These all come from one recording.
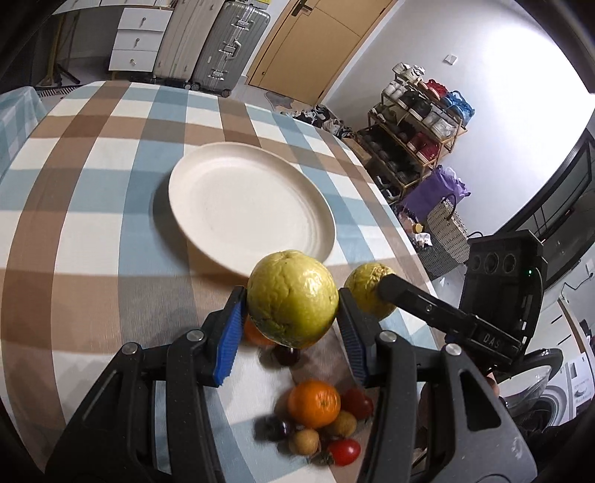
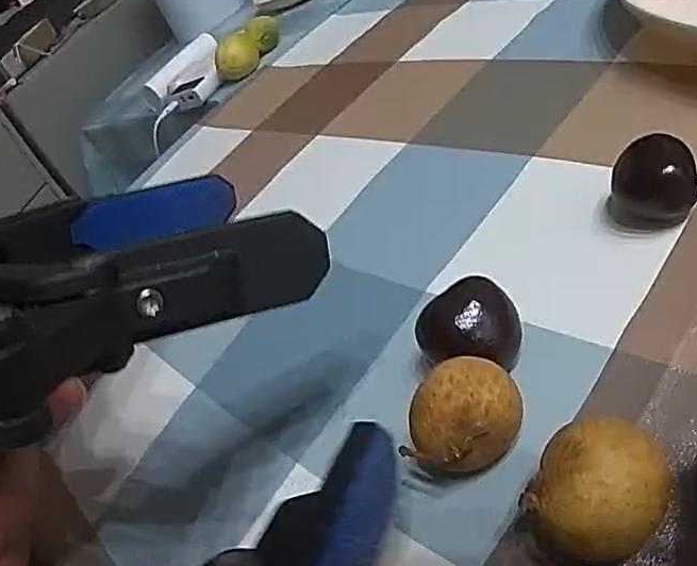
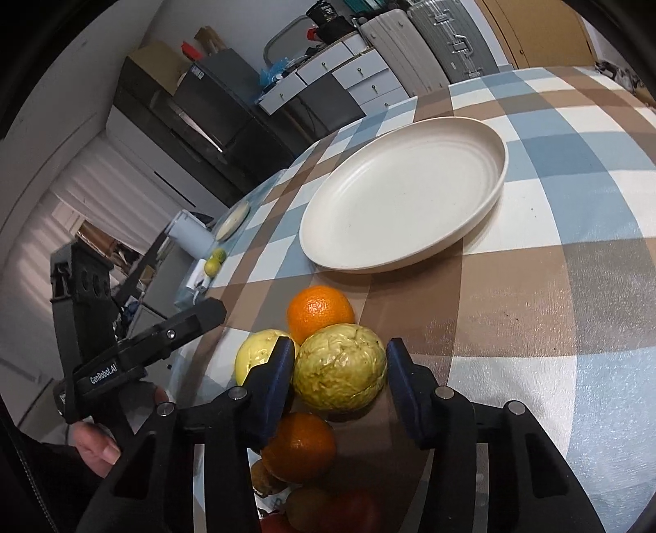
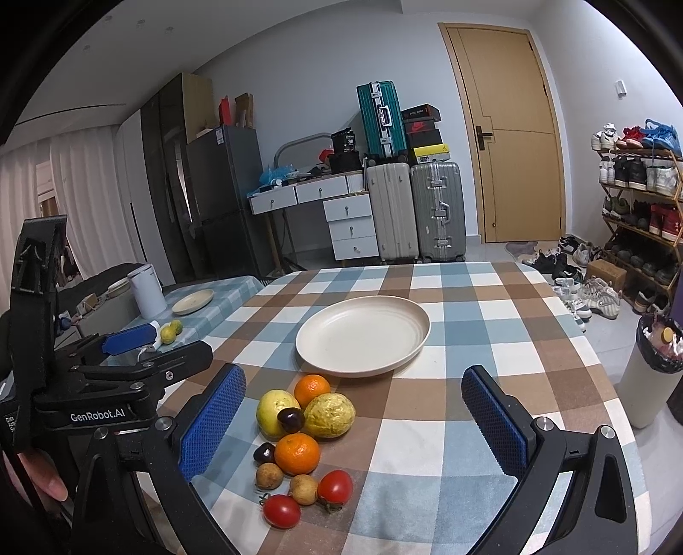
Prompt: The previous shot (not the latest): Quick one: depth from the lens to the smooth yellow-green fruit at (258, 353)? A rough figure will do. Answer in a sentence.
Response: The smooth yellow-green fruit at (258, 353) lies at roughly 0.14 meters from the camera.

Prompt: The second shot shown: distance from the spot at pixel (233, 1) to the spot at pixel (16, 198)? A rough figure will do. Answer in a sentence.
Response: The distance of the spot at pixel (233, 1) from the spot at pixel (16, 198) is about 0.57 meters.

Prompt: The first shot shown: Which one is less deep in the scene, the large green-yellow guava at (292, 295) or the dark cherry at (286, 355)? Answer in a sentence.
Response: Weighing the large green-yellow guava at (292, 295) against the dark cherry at (286, 355) for camera distance, the nearer is the large green-yellow guava.

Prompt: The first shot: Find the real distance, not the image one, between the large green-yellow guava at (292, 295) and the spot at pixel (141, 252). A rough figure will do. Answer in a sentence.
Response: The distance separating the large green-yellow guava at (292, 295) and the spot at pixel (141, 252) is roughly 0.15 meters.

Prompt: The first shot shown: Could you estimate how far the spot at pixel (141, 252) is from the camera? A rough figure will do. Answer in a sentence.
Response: By my estimate, the spot at pixel (141, 252) is 0.17 meters from the camera.

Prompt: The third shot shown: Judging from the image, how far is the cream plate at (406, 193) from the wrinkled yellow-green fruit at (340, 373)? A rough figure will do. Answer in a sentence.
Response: The distance from the cream plate at (406, 193) to the wrinkled yellow-green fruit at (340, 373) is 0.17 meters.

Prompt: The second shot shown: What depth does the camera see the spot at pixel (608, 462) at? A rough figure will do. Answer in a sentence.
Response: The spot at pixel (608, 462) lies at roughly 0.11 meters from the camera.

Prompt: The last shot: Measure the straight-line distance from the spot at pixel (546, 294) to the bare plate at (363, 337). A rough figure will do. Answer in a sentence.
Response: The segment joining the spot at pixel (546, 294) and the bare plate at (363, 337) has a length of 0.36 meters.

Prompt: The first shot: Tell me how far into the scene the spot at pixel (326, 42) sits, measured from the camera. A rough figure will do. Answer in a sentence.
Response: Relative to the camera, the spot at pixel (326, 42) sits at a depth of 1.73 meters.

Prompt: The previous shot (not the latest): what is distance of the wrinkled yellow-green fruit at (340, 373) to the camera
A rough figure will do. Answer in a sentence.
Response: In camera coordinates, the wrinkled yellow-green fruit at (340, 373) has a depth of 0.10 meters.

